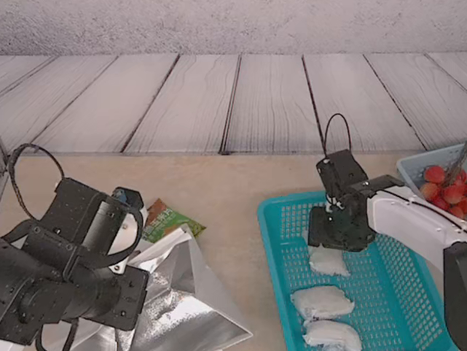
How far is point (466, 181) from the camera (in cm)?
114.8
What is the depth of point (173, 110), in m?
1.18
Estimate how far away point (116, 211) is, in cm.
50.3
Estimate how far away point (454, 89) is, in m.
1.15
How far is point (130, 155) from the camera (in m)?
1.27
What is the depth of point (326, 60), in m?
1.09
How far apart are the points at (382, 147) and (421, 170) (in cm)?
14.0
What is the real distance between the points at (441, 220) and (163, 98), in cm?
67.3
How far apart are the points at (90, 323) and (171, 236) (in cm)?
13.3
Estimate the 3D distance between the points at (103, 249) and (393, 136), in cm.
89.8
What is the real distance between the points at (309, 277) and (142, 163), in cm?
46.1
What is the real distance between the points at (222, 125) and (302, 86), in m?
0.20
